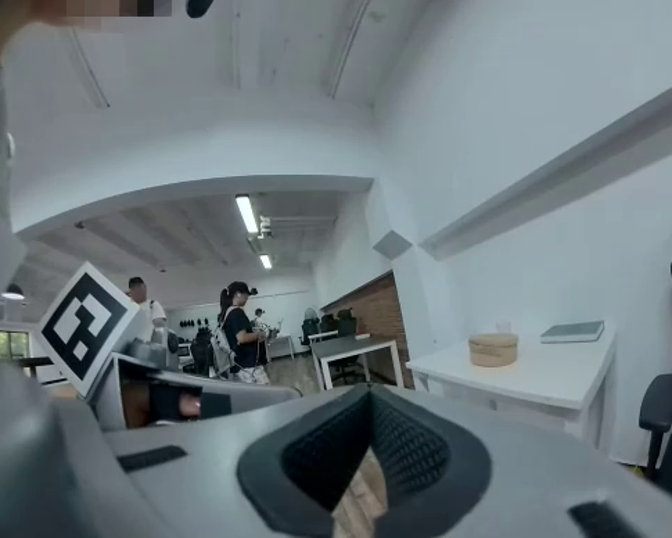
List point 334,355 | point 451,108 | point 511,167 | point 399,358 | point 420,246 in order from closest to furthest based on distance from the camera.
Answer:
point 511,167 < point 451,108 < point 420,246 < point 334,355 < point 399,358

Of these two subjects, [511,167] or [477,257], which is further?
[477,257]

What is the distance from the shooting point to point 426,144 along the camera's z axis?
1227mm

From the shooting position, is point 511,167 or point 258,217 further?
point 258,217

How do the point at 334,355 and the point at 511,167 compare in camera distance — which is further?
the point at 334,355

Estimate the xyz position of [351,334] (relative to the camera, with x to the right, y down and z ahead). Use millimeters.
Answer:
(230, 1056, 3238)

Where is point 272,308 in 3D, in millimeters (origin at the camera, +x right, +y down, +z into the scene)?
(-1904, 1151, 6095)

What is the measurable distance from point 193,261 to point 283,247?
9.731 feet

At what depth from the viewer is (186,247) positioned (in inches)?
204.57

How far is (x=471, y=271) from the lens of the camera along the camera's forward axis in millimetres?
1157

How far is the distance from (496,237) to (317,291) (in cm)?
568.6

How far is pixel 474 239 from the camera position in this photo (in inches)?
43.83

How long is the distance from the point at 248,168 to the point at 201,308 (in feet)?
19.352

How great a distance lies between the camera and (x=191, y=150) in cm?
142.6

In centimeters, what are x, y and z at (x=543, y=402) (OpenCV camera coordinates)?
(47.6, 31.5, 28.7)

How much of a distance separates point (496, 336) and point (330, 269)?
13.657 ft

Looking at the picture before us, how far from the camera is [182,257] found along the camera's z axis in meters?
5.615

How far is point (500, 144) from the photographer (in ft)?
2.333

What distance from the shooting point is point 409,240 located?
4.863ft

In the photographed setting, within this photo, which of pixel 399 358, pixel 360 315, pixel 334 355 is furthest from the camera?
pixel 360 315

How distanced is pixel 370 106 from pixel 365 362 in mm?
3397

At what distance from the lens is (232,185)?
1.538m

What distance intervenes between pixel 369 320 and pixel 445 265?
1897 mm
